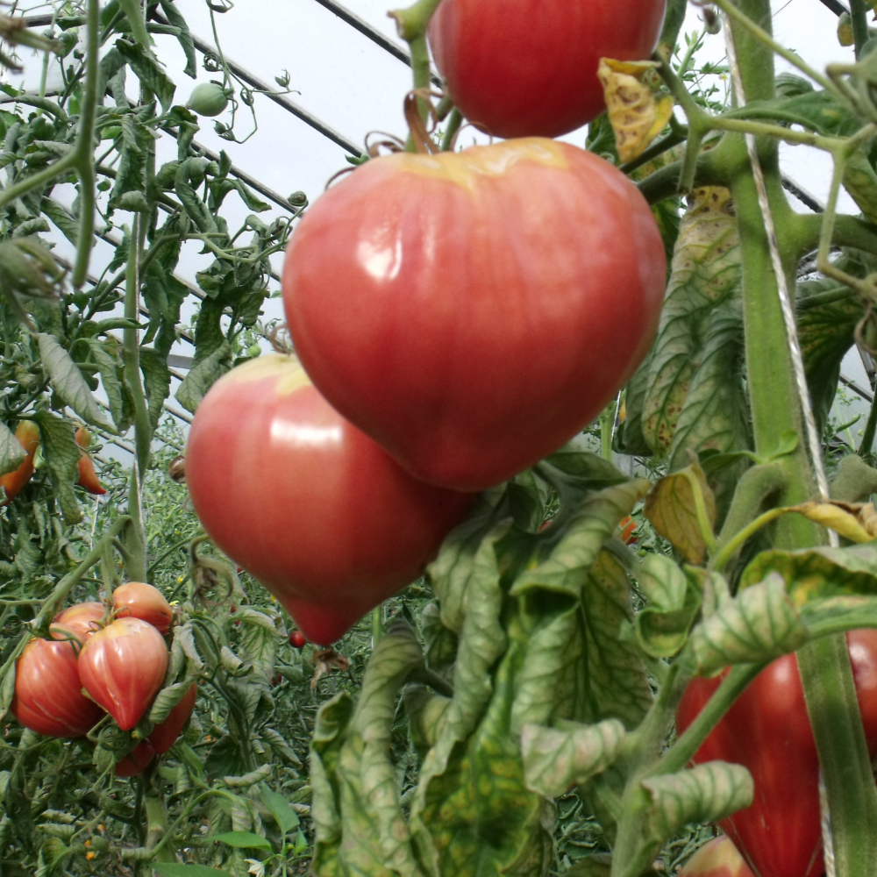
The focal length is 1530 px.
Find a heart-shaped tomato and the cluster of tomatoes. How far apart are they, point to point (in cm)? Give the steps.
Heart-shaped tomato: pixel (124, 668), depth: about 107.7 cm
Cluster of tomatoes: pixel (102, 673), depth: about 107.8 cm
Difference in the image plane: about 1.6 cm
Depth difference = 107.8 - 107.7 = 0.1 cm
Total distance = sqrt(difference in the image plane^2 + depth difference^2) = sqrt(1.6^2 + 0.1^2) = 1.6 cm
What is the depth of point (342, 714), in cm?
65.6
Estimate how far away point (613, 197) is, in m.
0.605
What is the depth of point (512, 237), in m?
0.591
